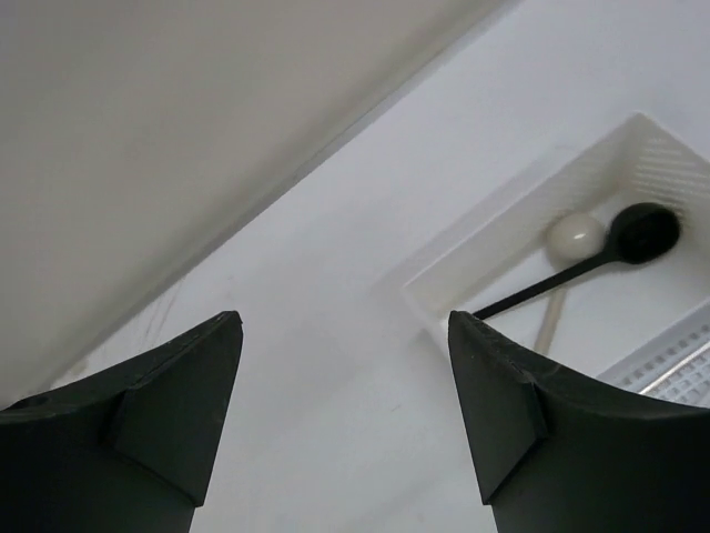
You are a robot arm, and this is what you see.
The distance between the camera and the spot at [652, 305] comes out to 333 millimetres.
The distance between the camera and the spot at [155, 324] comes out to 529 millimetres.
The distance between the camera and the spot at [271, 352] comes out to 455 millimetres.
